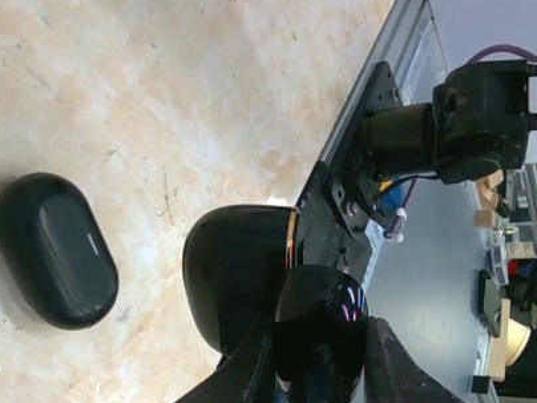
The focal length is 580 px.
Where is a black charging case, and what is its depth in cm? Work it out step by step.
Position in the image: (45, 228)
Edge pixels: (20, 178), (92, 323)
Apparent size = sqrt((92 - 20)**2 + (323 - 178)**2) = 162 px
Physical size ~ 6.4 cm
Depth = focal length * physical size / apparent size = 580 * 6.4 / 162 = 22.9 cm
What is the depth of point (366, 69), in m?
0.557
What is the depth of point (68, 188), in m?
0.230
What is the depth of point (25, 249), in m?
0.218
